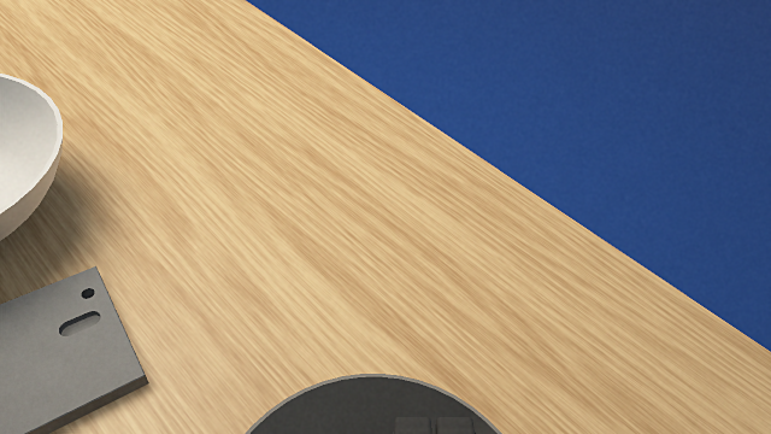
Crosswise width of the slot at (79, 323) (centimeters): 1.0
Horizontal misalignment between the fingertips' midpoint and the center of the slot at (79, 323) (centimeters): 20.3
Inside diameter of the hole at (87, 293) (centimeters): 0.7
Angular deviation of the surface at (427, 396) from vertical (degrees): 1
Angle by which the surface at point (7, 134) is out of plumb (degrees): 44
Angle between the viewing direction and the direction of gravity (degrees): 42
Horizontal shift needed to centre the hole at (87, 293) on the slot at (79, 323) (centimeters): 2.0
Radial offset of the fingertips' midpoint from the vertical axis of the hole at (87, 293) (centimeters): 21.7
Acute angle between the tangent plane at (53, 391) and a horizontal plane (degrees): 0
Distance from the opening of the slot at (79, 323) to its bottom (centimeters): 0.4
